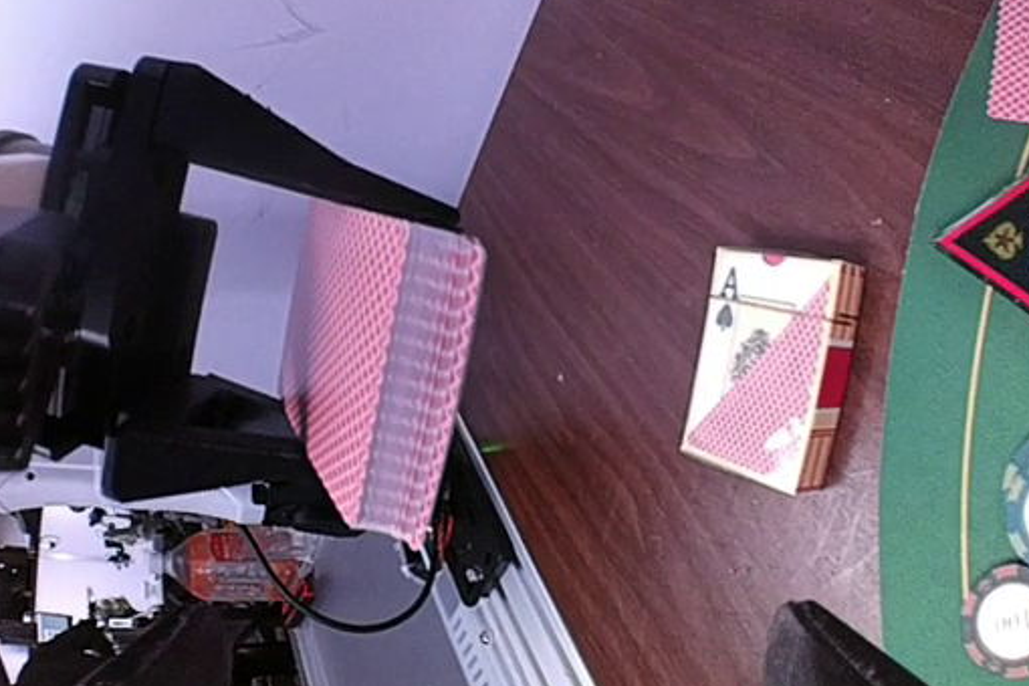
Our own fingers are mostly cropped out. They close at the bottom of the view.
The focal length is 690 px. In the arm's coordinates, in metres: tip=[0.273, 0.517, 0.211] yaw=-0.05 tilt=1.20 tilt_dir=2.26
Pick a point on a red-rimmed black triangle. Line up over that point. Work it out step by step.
Red-rimmed black triangle: pixel (1021, 243)
Where the gripper would land: (979, 538)
Gap right in the picture ≈ 0.037 m
Gap up in the picture ≈ 0.091 m
Picture right, in the arm's axes = (cos(yaw), sin(yaw)) = (cos(-0.05), sin(-0.05)) = (0.999, -0.050)
Picture up, in the arm's axes = (-sin(yaw), cos(yaw)) = (0.050, 0.999)
Move = gap right × picture right + gap up × picture up = 0.037 × (0.999, -0.050) + 0.091 × (0.050, 0.999) = (0.042, 0.089) m
New position = tip + move = (0.273, 0.517) + (0.042, 0.089) = (0.315, 0.606) m
Distance to move = √(0.042² + 0.089²) = 0.098 m
Already lined up (within 0.02 m)? 0.098 ≥ 0.02, so no
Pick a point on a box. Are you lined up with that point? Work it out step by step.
Box: pixel (783, 313)
Where the gripper would land: (979, 538)
Gap right in the picture ≈ -0.061 m
Gap up in the picture ≈ 0.096 m
Picture right, in the arm's axes = (cos(yaw), sin(yaw)) = (cos(-0.05), sin(-0.05)) = (0.999, -0.050)
Picture up, in the arm's axes = (-sin(yaw), cos(yaw)) = (0.050, 0.999)
Move = gap right × picture right + gap up × picture up = -0.061 × (0.999, -0.050) + 0.096 × (0.050, 0.999) = (-0.056, 0.099) m
New position = tip + move = (0.273, 0.517) + (-0.056, 0.099) = (0.217, 0.616) m
Distance to move = √((-0.056)² + 0.099²) = 0.114 m
Lined up (within 0.02 m)? 0.114 ≥ 0.02, so no
